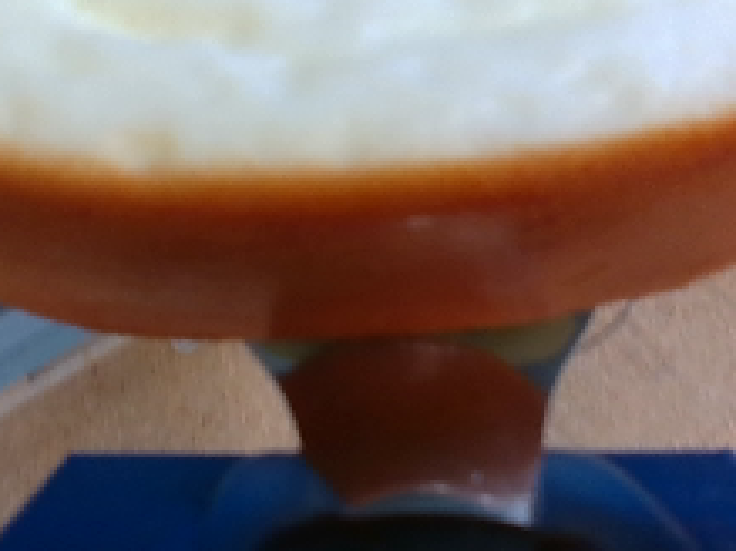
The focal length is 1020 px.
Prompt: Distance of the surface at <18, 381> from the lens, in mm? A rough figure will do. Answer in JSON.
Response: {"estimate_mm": 344}

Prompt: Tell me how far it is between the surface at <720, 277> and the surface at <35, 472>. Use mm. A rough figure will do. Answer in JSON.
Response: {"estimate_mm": 292}

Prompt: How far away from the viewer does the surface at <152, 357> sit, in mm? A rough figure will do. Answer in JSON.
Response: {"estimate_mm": 417}

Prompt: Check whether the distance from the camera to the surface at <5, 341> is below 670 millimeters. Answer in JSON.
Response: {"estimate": true}

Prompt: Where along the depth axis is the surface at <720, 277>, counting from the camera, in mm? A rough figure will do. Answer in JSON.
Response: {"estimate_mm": 441}

